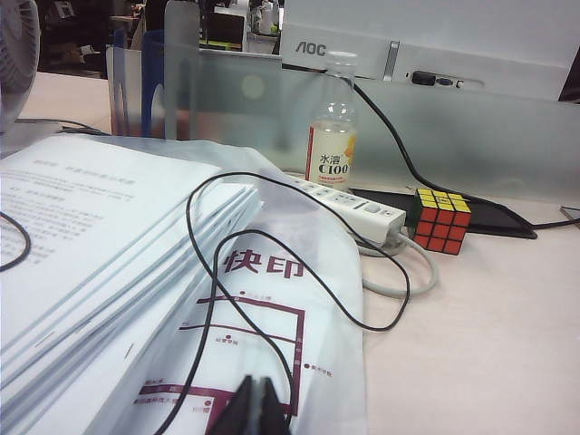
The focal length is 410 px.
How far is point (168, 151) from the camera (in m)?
0.479
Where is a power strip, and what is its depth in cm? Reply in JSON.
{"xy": [373, 219], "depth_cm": 46.6}
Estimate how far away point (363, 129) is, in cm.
65.3
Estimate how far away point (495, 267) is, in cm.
48.7
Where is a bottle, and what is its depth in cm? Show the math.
Position in the image: (333, 126)
Edge pixels: (312, 118), (356, 122)
Size in pixels = √((356 - 312)² + (122 - 118)²) = 44 px
True size ≈ 5.8 cm
Distance from the camera = focal length × true size / size in pixels = 410 × 5.8 / 44 = 54.0 cm
